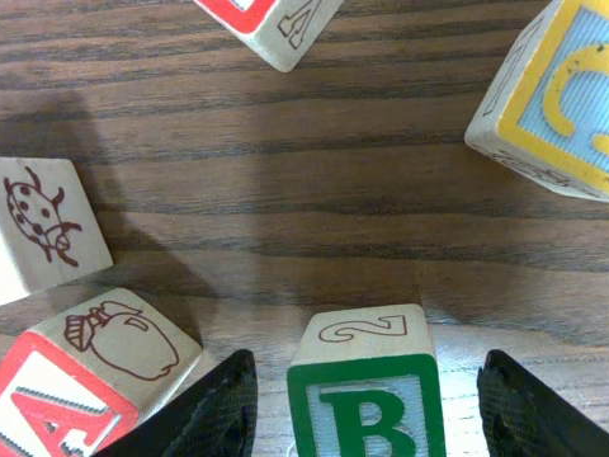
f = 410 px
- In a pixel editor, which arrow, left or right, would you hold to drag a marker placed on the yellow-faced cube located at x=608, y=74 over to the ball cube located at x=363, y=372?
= left
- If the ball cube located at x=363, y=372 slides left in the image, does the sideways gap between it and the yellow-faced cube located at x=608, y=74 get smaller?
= no
